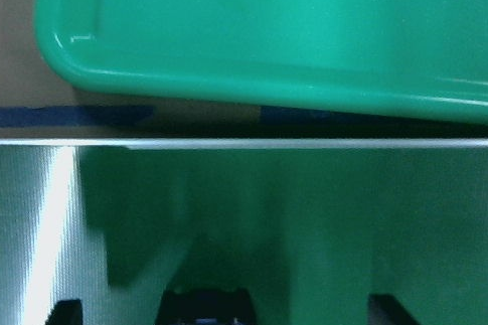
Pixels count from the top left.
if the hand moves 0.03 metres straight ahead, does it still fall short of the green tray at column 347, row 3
Yes
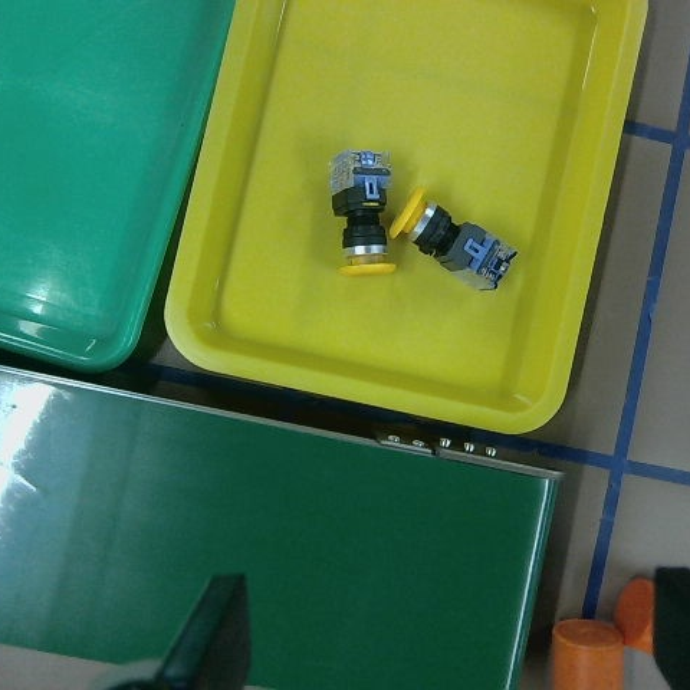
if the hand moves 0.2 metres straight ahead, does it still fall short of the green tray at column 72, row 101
Yes
